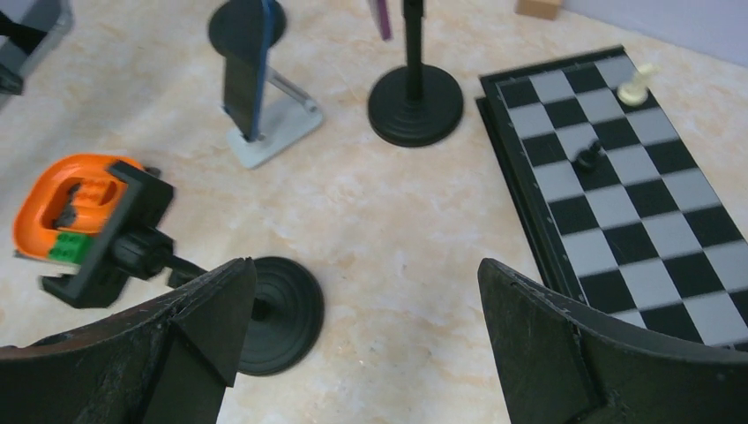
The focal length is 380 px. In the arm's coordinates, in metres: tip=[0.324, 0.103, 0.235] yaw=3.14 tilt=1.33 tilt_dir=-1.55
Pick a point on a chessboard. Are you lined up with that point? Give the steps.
Chessboard: at (637, 242)
Spot straight below the gripper: (392, 345)
Offset right in the picture ≈ 0.215 m
Offset up in the picture ≈ 0.074 m
Picture right, in the arm's axes = (cos(yaw), sin(yaw)) = (cos(3.14), sin(3.14)) = (-1.000, 0.002)
Picture up, in the arm's axes = (-sin(yaw), cos(yaw)) = (-0.002, -1.000)
Move = offset right × picture right + offset up × picture up = 0.215 × (-1.000, 0.002) + 0.074 × (-0.002, -1.000) = (-0.215, -0.074) m
Goal = tip + move = (0.324, 0.103) + (-0.215, -0.074) = (0.109, 0.029) m
Distance to move = √((-0.215)² + (-0.074)²) = 0.227 m
Lined up (within 0.02 m)? 0.227 ≥ 0.02, so no
